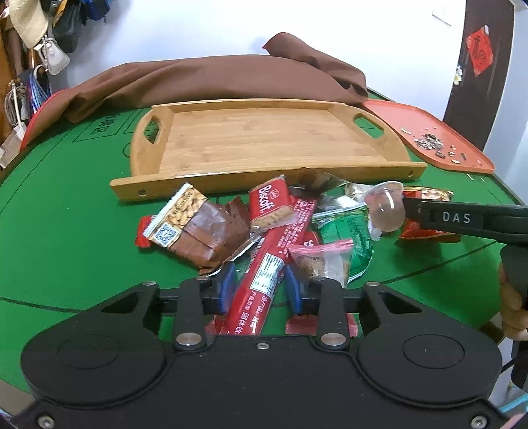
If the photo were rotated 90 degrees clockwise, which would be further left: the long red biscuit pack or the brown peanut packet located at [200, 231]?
the long red biscuit pack

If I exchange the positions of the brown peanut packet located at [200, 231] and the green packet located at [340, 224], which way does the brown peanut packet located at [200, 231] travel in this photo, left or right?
right

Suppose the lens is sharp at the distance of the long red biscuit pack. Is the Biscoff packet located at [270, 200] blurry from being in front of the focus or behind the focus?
behind the focus

